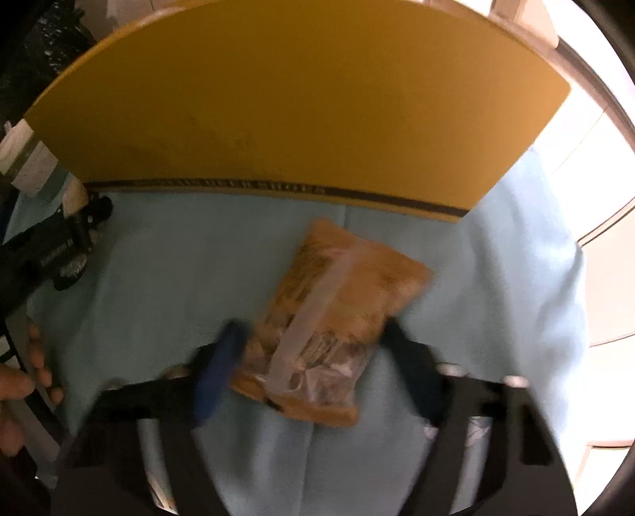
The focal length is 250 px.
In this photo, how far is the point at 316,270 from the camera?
115mm

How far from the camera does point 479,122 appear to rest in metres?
0.08

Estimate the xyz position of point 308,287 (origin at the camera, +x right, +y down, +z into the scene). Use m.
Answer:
(-0.004, 0.013, 0.111)

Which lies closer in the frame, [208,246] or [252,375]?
[252,375]

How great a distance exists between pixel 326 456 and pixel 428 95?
17.3cm

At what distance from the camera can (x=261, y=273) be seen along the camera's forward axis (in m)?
0.13

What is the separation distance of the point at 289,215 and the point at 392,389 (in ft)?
0.36

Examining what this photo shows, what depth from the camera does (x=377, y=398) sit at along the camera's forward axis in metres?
0.11

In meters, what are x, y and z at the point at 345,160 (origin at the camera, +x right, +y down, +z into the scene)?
(0.015, -0.053, 0.126)

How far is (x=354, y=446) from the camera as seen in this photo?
9.8 centimetres

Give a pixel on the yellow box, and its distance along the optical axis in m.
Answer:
[278, 119], 0.104 m

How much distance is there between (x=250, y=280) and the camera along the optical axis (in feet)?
0.42

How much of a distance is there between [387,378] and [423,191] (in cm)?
11.1

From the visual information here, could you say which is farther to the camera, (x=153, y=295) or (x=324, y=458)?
(x=153, y=295)

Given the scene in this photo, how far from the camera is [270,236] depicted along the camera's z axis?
136mm

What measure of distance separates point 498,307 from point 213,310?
169 millimetres

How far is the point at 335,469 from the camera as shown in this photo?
92mm
